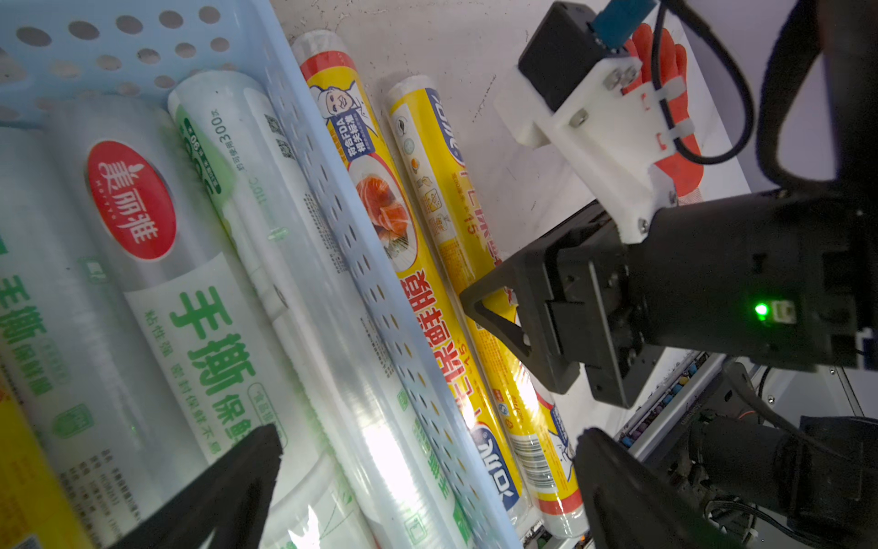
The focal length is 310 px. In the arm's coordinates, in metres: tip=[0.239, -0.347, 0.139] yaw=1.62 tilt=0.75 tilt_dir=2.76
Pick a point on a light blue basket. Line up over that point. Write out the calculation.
Light blue basket: pixel (166, 60)
Spot straight below the gripper: (382, 400)
Offset right in the picture ≈ -0.109 m
Offset up in the picture ≈ 0.150 m
Picture right, in the arm's axes = (cos(yaw), sin(yaw)) = (cos(1.62), sin(1.62)) = (-0.049, 0.999)
Picture up, in the arm's axes = (-sin(yaw), cos(yaw)) = (-0.999, -0.049)
Move = offset right · picture right + offset up · picture up = -0.109 · (-0.049, 0.999) + 0.150 · (-0.999, -0.049) = (-0.145, -0.116) m
Goal = tip + move = (0.239, -0.347) + (-0.145, -0.116) = (0.094, -0.463) m
Length of the move = √((-0.145)² + (-0.116)²) = 0.186 m
Already lined up (within 0.02 m)? 0.186 ≥ 0.02, so no
